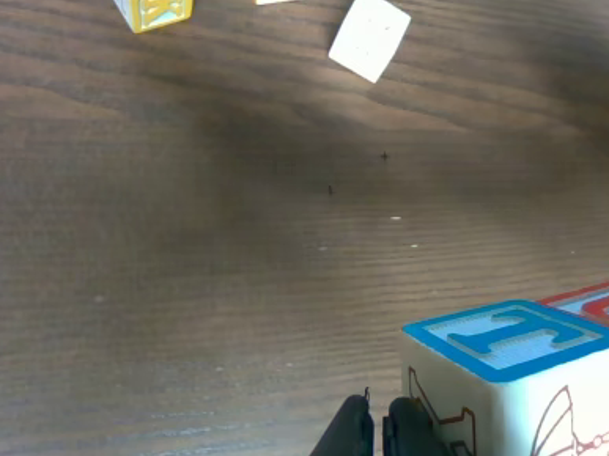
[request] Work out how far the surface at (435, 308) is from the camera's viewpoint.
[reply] 10.3 in.
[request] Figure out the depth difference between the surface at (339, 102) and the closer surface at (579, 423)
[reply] 8.3 in.
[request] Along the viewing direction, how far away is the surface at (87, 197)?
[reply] 9.5 in.
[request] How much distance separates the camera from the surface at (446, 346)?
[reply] 3.3 in.
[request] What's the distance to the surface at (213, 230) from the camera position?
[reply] 9.8 in.
